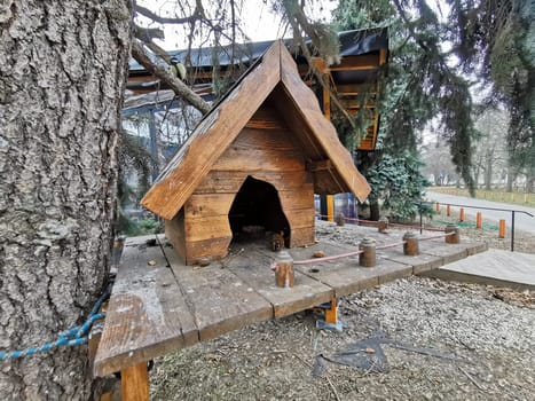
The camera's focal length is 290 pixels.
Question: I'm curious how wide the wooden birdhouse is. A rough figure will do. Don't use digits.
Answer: Twenty-five inches

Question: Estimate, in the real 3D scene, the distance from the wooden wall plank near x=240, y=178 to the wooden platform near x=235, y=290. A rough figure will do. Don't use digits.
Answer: Fifteen inches

